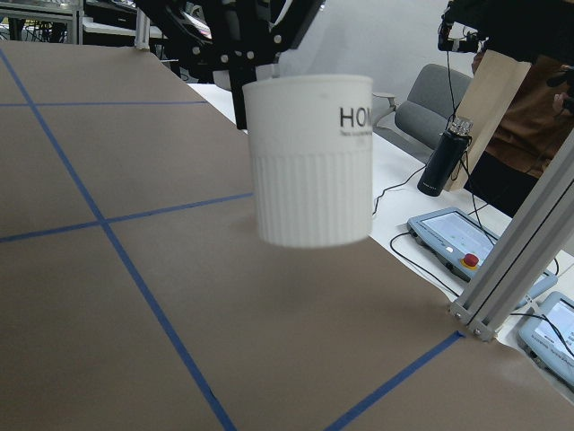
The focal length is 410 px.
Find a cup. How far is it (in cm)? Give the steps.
Pixel: (309, 126)
Edges: (307, 75), (316, 246)
Size in pixels = sqrt((316 - 307)^2 + (246 - 75)^2) = 171 px
True size: about 10.9 cm
Distance = focal length * true size / size in pixels = 410 * 10.9 / 171 = 26.1 cm
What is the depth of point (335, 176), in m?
0.271
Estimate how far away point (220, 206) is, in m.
0.700
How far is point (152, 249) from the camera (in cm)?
57.3
